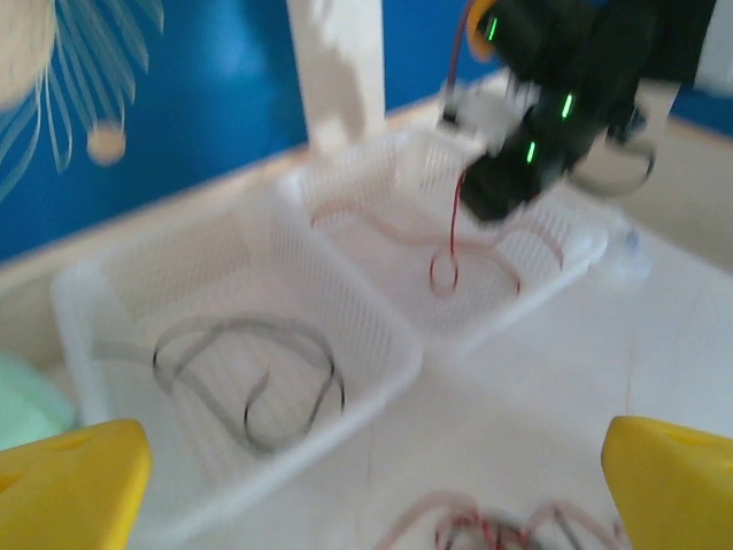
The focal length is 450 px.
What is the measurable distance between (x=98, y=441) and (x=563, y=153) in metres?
0.359

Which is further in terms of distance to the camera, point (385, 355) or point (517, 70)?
point (385, 355)

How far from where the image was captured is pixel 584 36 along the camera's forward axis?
11.82 inches

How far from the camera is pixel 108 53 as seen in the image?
0.416m

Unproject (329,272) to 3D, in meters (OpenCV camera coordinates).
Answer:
(-0.040, -0.003, 0.484)

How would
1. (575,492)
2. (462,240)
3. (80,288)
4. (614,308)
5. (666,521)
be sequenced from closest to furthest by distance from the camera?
(666,521)
(575,492)
(80,288)
(614,308)
(462,240)

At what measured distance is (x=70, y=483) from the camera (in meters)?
0.073

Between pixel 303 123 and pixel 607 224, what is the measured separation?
0.442 m

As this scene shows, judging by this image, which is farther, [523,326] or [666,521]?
[523,326]

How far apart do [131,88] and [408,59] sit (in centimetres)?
35.6

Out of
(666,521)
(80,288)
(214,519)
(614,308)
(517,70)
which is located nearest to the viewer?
(666,521)

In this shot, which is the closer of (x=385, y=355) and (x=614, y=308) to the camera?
(x=385, y=355)

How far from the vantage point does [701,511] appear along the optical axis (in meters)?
0.068

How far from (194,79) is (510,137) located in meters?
0.329

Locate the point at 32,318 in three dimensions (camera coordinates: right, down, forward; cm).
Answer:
(-38.5, 5.0, 51.7)

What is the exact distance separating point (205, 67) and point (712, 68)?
438mm

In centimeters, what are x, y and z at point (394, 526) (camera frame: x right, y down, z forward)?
(2.4, 21.8, 39.0)

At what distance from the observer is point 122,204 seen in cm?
50.4

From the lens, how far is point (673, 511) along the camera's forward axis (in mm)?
74

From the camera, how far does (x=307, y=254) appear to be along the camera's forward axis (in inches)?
20.32

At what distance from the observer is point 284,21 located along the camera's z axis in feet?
1.614

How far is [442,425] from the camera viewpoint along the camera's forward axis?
0.451 m

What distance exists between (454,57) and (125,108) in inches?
17.67
